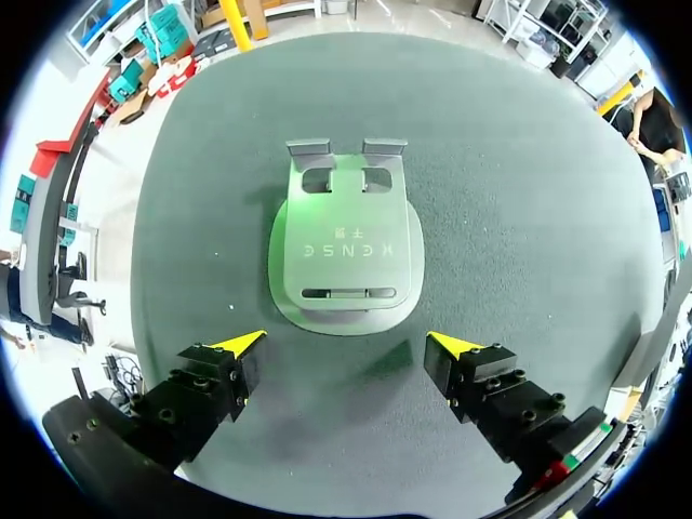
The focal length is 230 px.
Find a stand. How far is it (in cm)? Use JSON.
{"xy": [344, 243], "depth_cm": 10.3}
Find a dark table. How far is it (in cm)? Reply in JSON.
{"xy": [520, 216], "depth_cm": 12.6}
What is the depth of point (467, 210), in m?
0.126
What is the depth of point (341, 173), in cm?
10.8
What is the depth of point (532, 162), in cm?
13.3
